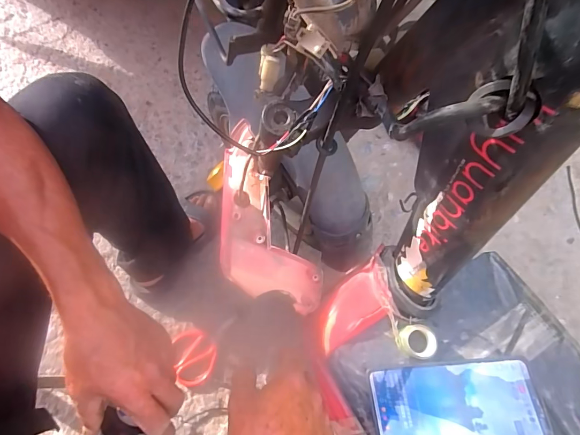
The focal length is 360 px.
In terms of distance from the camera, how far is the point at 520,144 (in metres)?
0.20

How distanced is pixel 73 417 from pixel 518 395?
2.521ft

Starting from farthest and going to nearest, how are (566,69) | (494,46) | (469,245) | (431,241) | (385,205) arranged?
1. (385,205)
2. (431,241)
3. (469,245)
4. (494,46)
5. (566,69)

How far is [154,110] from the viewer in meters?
0.98

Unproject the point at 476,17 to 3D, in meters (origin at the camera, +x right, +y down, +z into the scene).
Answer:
(0.088, -0.095, 0.181)

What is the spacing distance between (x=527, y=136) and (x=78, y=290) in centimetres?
34.4

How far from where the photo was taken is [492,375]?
39.1 cm

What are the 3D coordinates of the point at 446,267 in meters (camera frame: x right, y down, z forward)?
(0.137, 0.044, 0.334)

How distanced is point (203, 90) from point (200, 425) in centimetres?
83.8

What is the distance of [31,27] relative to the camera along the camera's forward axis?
1.07m

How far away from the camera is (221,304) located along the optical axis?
31.49 inches

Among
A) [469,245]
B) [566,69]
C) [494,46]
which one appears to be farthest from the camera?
[469,245]

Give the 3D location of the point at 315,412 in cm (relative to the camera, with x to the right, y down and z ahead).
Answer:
(2.1, 17.1, 32.0)

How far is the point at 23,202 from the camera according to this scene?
0.992ft

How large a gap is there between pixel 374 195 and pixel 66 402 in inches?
32.39

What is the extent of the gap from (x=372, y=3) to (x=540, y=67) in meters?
0.09

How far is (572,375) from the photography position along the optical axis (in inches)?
16.94

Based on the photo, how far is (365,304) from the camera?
43.4cm

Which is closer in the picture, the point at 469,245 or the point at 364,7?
the point at 364,7

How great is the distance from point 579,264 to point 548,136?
2.834ft

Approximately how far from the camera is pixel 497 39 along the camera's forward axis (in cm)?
18.1

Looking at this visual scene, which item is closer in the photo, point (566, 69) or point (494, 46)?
point (566, 69)
